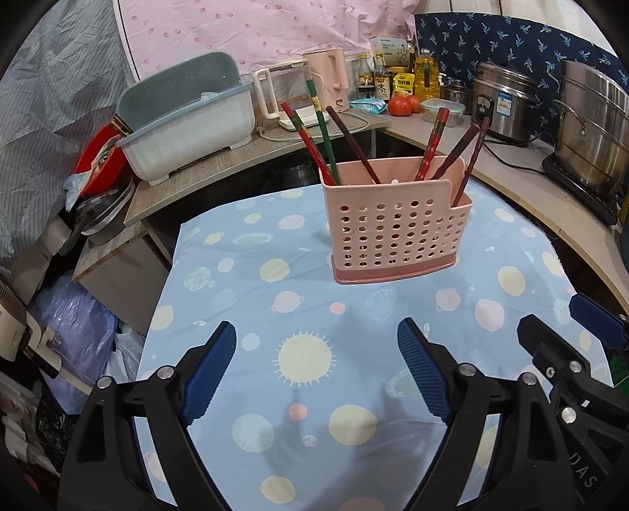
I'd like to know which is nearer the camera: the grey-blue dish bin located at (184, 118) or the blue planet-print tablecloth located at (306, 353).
blue planet-print tablecloth

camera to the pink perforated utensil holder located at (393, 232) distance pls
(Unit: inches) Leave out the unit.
10.5

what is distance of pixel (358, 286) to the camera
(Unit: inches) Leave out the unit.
12.7

